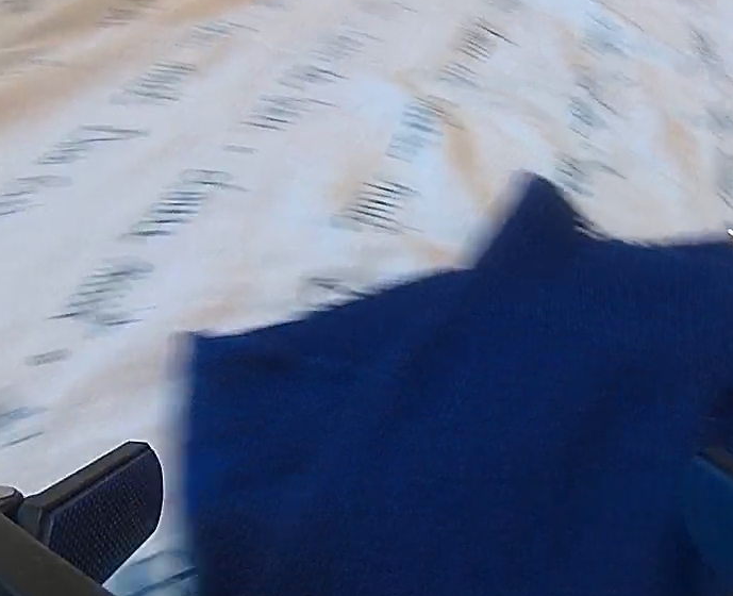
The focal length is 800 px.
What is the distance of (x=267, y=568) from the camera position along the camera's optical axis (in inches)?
6.54

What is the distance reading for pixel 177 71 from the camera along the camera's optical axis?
1.241 ft

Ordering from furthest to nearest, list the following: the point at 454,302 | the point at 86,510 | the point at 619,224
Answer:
the point at 619,224
the point at 454,302
the point at 86,510

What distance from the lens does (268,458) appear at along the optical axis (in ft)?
0.62

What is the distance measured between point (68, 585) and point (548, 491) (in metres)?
0.13

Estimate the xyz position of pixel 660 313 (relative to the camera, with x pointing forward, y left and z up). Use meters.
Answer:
(0.225, -0.087, -0.005)

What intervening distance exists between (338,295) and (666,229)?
126 millimetres

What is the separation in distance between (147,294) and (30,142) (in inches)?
5.13

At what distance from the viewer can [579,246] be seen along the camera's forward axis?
9.77 inches

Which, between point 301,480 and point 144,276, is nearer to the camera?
point 301,480

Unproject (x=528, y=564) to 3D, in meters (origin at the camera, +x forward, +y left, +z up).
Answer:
(0.166, -0.035, -0.059)

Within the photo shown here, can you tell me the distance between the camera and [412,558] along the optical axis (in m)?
0.17

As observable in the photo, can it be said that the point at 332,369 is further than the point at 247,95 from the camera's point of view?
No

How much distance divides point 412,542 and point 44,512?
90 millimetres

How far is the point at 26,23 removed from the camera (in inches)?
15.56

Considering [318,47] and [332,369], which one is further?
[318,47]

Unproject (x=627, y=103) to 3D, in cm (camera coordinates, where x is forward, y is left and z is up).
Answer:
(35.9, -12.5, 9.4)

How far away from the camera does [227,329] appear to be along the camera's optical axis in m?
0.23

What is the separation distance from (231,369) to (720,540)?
0.14 m

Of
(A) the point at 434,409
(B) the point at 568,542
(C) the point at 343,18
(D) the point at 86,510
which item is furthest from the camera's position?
(C) the point at 343,18

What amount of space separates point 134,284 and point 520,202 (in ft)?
0.43

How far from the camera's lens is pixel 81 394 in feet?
0.70

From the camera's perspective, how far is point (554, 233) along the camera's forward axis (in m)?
0.25
